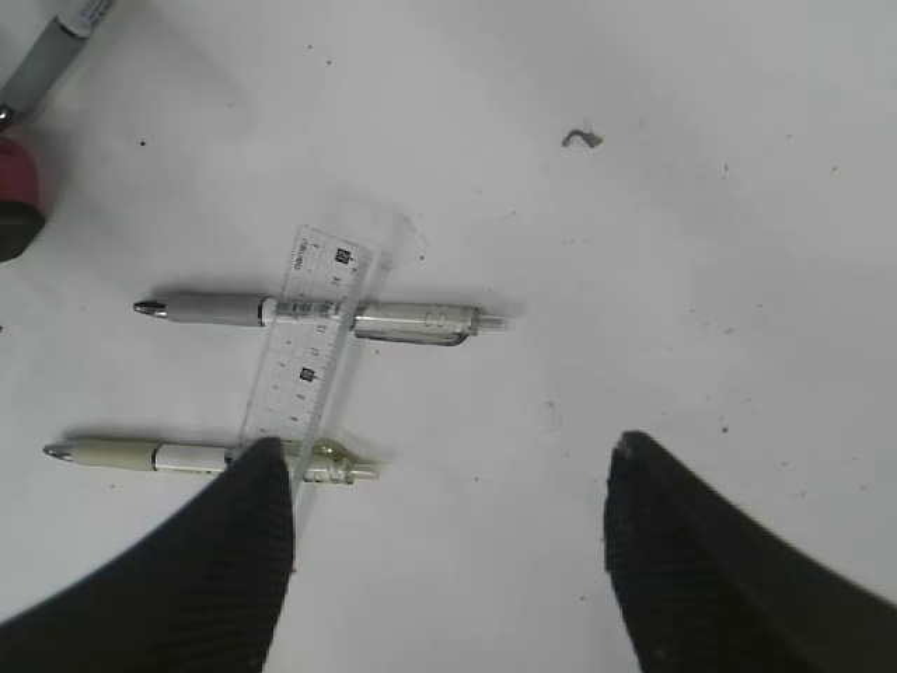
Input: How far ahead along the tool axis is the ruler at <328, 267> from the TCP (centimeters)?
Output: 15.3 centimeters.
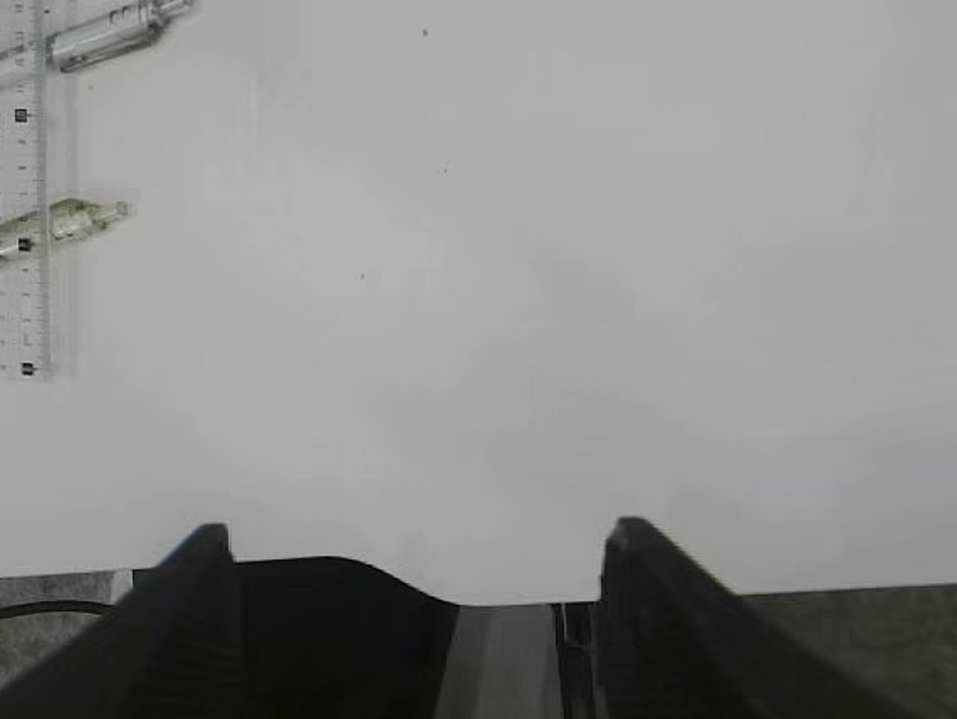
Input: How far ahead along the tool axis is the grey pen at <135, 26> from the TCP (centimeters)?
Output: 24.6 centimeters.
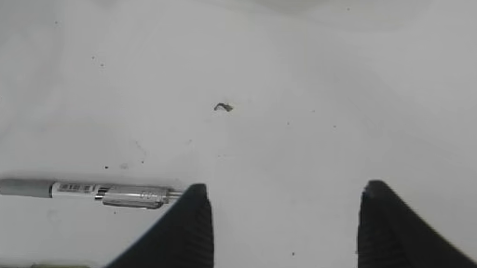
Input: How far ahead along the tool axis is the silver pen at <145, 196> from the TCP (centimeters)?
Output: 17.7 centimeters.
